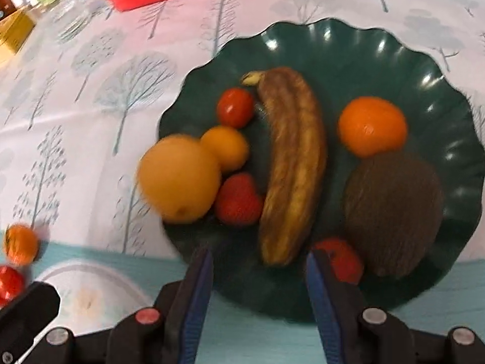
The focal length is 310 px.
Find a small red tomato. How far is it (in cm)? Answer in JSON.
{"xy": [234, 108], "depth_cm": 22.5}
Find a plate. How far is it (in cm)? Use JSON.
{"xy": [343, 62], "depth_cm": 24.1}
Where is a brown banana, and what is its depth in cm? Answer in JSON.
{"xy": [290, 103], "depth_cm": 19.7}
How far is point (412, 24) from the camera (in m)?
0.263
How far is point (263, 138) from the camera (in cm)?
23.1
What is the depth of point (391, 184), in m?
0.151
